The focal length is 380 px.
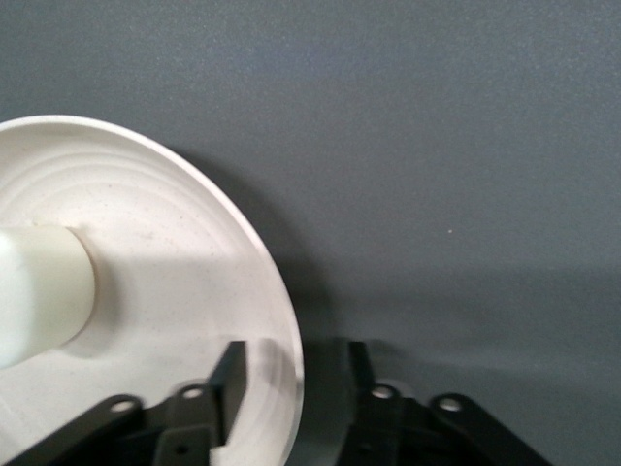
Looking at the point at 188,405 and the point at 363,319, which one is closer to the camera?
the point at 188,405

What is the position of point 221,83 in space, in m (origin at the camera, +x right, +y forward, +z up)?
(-0.038, 0.157, 0.063)

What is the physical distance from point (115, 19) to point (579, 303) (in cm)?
22.6

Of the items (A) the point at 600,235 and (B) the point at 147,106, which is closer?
(A) the point at 600,235

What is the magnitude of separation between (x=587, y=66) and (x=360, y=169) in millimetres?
89

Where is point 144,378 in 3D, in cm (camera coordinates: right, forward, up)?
(-8.1, 18.0, -6.9)

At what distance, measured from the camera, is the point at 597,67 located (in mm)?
134

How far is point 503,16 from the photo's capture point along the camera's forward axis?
136 millimetres

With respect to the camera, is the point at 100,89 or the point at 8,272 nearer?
the point at 8,272

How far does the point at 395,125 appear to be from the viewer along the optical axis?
0.15 meters

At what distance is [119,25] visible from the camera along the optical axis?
0.16m

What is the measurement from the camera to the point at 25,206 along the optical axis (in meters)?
0.17

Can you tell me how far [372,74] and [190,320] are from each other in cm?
13.2

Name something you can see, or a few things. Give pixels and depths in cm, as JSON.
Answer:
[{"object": "bun", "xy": [39, 290], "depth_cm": 13.8}]

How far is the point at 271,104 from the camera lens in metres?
0.15

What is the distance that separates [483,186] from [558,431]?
0.362ft

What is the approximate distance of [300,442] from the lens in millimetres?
179

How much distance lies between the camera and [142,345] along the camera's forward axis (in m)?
0.18
